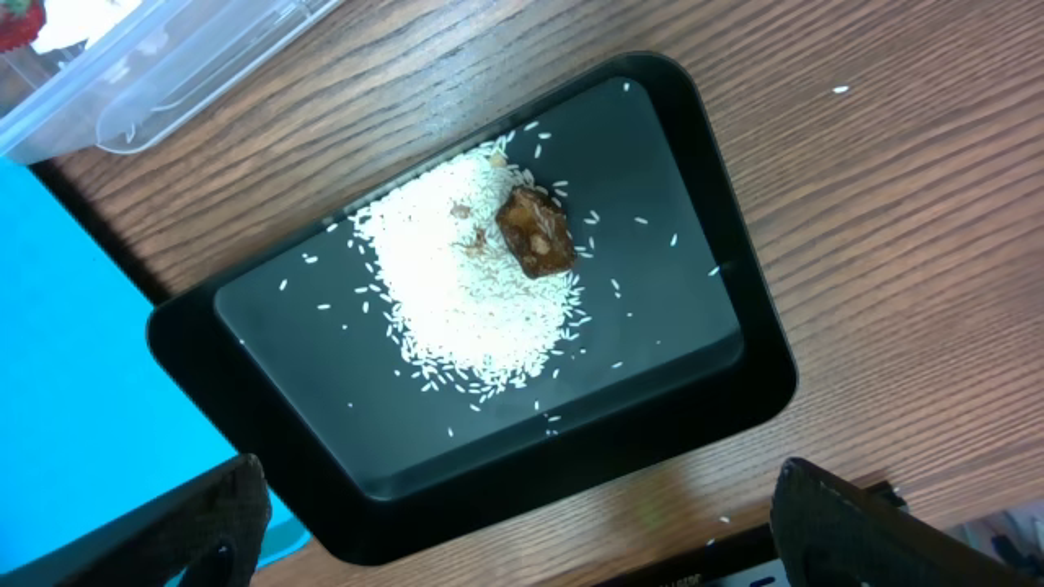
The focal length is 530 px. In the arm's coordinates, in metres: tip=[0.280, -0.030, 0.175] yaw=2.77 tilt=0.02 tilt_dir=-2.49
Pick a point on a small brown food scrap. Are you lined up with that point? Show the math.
Small brown food scrap: pixel (530, 219)
Going straight down, the gripper lands at: (516, 227)
Gap right in the picture ≈ 0.006 m
Gap up in the picture ≈ 0.003 m
Picture right, in the arm's axes = (cos(yaw), sin(yaw)) = (cos(2.77), sin(2.77)) = (-0.932, 0.363)
Picture up, in the arm's axes = (-sin(yaw), cos(yaw)) = (-0.363, -0.932)
Move = gap right × picture right + gap up × picture up = 0.006 × (-0.932, 0.363) + 0.003 × (-0.363, -0.932) = (-0.007, -0.001) m
New position = tip + move = (0.280, -0.030) + (-0.007, -0.001) = (0.273, -0.031) m
Length of the move = √((-0.007)² + (-0.001)²) = 0.007 m
Lined up (within 0.02 m)? 0.007 < 0.02, so yes
